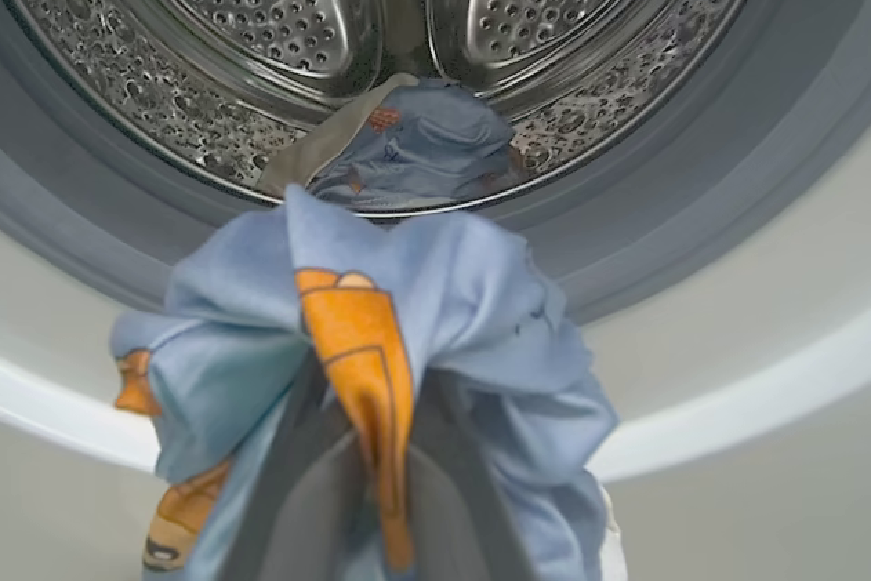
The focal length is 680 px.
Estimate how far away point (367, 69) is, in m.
0.604
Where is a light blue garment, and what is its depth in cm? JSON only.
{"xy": [436, 158], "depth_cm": 37.8}
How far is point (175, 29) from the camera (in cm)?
59.3
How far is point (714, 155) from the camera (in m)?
0.237
